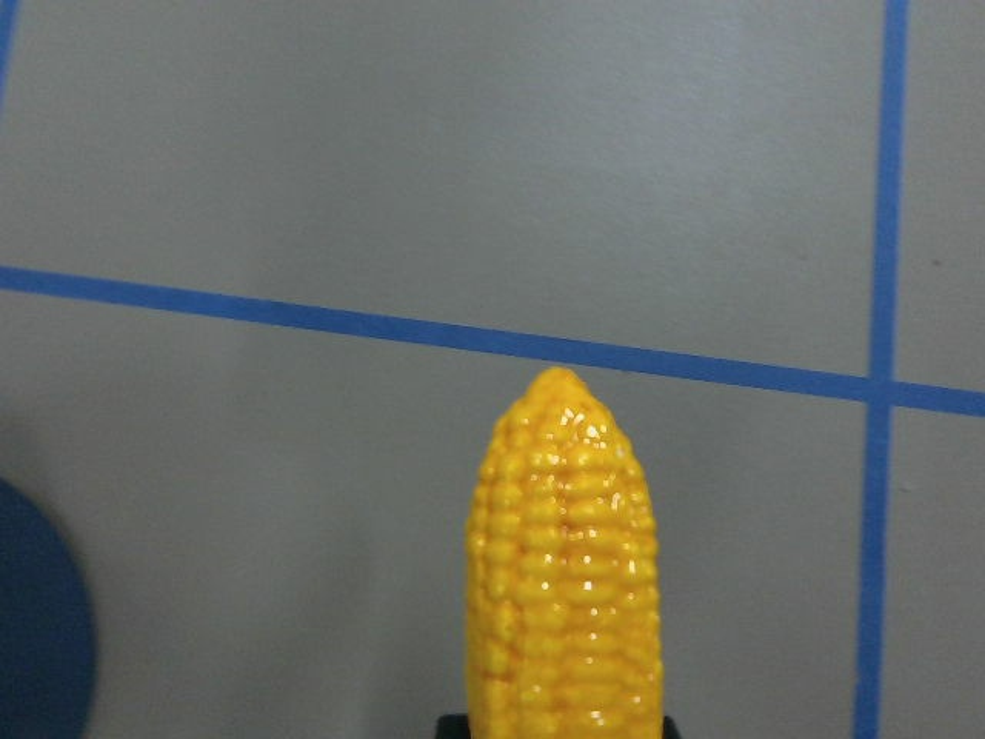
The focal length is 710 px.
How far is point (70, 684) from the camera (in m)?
0.271
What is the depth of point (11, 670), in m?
0.269
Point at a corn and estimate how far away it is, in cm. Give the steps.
Pixel: (562, 599)
Opposite edges: (468, 553), (656, 553)
Size in the image = 656 - 468 = 188 px
True size ≈ 3.7 cm
Distance = focal length * true size / size in the image = 710 * 3.7 / 188 = 14.0 cm
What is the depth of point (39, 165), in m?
0.301
